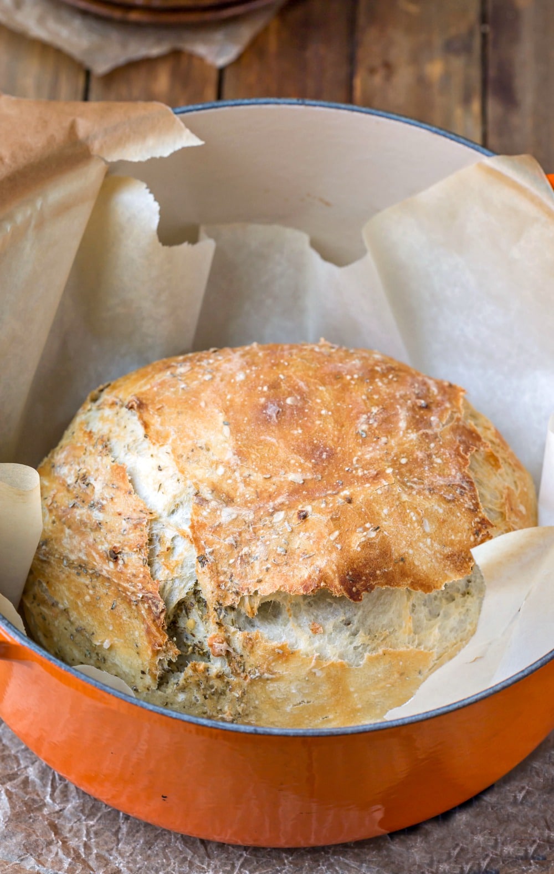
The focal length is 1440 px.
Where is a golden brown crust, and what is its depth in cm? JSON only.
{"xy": [258, 496], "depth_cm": 61.9}
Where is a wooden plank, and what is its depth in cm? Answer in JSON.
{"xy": [159, 80], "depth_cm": 88.5}
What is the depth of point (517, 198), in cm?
66.8
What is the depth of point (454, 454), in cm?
63.7
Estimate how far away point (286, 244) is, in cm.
74.2
